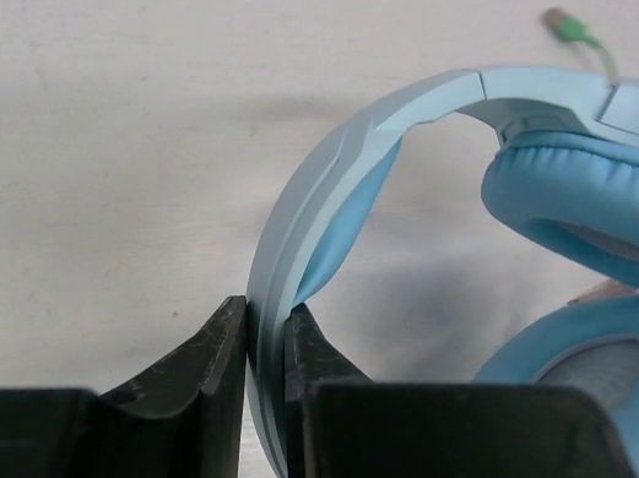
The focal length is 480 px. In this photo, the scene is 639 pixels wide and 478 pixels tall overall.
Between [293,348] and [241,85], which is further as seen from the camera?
[241,85]

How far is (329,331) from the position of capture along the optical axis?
0.289m

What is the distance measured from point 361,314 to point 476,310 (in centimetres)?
8.0

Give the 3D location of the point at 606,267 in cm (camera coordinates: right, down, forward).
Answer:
(10.7, 1.1, 18.6)

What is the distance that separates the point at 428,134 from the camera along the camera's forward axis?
1.070ft

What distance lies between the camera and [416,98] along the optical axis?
132mm

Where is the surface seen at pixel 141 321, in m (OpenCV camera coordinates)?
(-0.098, 0.046, 0.258)

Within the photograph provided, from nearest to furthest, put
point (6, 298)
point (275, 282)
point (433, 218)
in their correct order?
point (275, 282) → point (6, 298) → point (433, 218)

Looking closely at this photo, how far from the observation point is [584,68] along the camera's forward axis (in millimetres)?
371

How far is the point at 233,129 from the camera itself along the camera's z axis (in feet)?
0.945

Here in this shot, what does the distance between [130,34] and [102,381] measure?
19.9 cm

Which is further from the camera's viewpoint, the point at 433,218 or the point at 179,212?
the point at 433,218

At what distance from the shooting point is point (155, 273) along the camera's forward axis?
264mm

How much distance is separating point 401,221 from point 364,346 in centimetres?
8.2

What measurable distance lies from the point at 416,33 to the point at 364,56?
4.3 cm

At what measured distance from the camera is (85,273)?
0.253m

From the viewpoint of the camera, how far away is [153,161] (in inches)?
10.71
